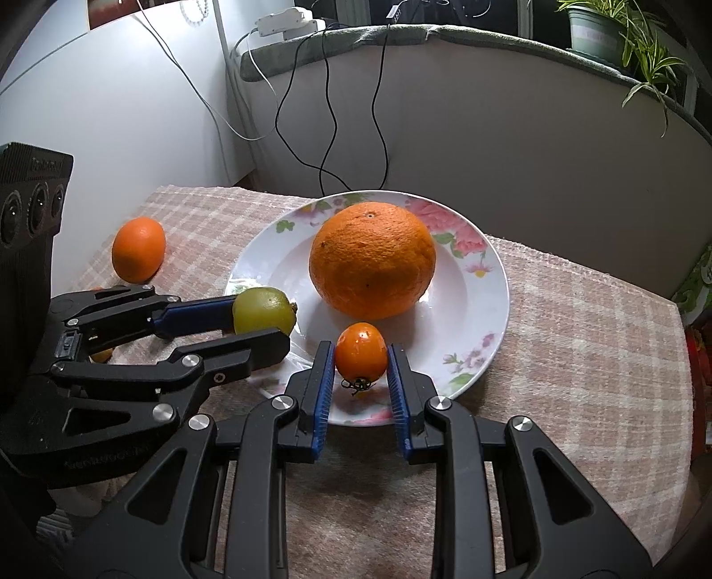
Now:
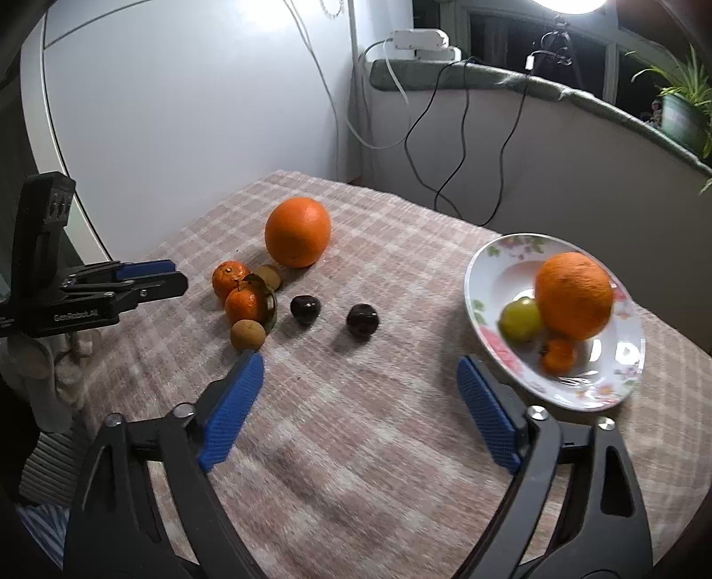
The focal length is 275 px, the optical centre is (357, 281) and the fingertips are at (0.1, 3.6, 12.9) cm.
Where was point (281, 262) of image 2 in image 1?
[126, 280]
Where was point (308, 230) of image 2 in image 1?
[137, 249]
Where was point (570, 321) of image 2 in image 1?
[337, 299]
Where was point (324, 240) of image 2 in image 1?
[157, 253]
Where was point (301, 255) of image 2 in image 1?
[135, 272]
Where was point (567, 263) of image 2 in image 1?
[337, 221]
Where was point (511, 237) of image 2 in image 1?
[312, 203]
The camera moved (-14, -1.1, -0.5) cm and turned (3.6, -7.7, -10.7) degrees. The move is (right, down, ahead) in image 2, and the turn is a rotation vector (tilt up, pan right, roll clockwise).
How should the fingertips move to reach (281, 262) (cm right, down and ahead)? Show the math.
Match in image 1: (126, 280)
Lens distortion: too large to triangulate
Depth ≈ 25.2 cm
Right of the camera ≈ -7.2 cm
Down from the camera ≈ -1.7 cm
From the fingertips = (right, down, depth) - fingertips = (-7.2, -1.7, 25.2) - (0.1, 3.6, 12.9) = (-7.3, -5.3, 12.3) cm
Would closing now pinch that exact spot? no
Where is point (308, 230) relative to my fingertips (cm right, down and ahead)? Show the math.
Match in image 1: (137, 249)
Lens distortion: too large to triangulate
Depth ≈ 24.0 cm
Right of the camera ≈ -4.4 cm
Down from the camera ≈ -4.6 cm
From the fingertips = (right, down, depth) - fingertips = (-4.4, -4.6, 24.0) - (0.1, 3.6, 12.9) = (-4.5, -8.2, 11.1) cm
Would closing now pinch that exact spot? no
